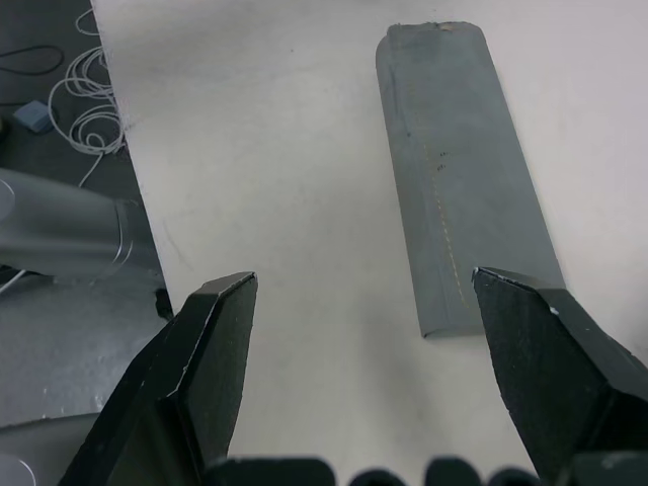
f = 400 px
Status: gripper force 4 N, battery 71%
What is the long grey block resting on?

The long grey block is resting on a pale, flat tabletop.

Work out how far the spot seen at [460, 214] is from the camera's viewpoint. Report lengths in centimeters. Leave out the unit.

16.7

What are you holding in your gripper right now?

Nothing that I can see

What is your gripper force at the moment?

4 N

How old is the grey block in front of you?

I can't tell how old the block is from a photo.

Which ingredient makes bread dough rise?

Yeast

